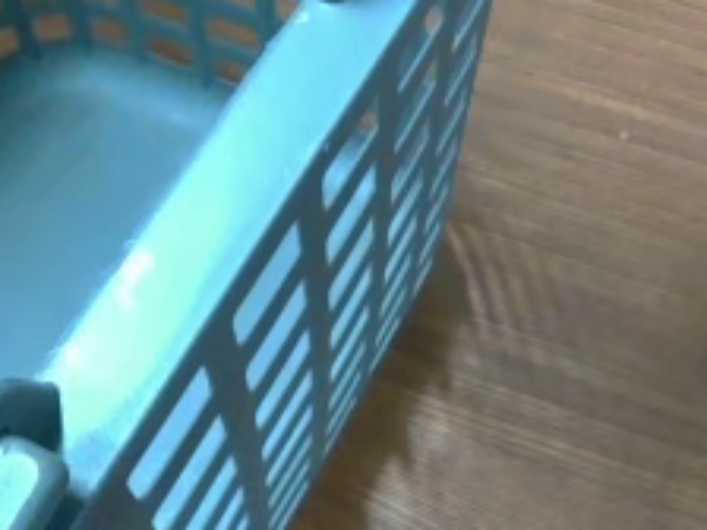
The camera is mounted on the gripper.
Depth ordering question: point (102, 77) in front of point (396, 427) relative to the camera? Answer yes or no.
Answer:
no
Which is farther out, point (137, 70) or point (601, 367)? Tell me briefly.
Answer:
The farther one is point (137, 70).
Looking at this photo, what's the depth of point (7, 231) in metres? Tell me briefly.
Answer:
I'd estimate 0.451 meters.
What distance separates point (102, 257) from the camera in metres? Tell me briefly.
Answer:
About 0.443 meters.
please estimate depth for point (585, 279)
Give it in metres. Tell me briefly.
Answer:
I'd say 0.448 meters.
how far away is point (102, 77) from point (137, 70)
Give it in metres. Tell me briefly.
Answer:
About 0.018 meters.
